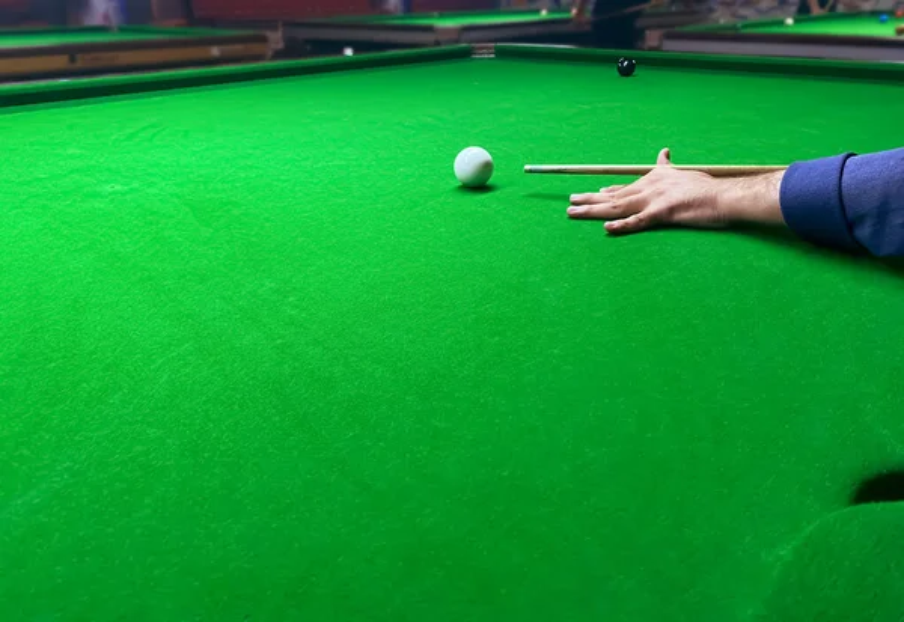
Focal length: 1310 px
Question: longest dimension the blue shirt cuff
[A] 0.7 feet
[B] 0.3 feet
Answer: B

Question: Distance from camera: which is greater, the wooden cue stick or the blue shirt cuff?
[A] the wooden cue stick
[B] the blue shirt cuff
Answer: A

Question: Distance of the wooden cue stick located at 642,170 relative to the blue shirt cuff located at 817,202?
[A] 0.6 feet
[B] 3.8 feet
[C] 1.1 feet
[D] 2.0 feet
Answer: C

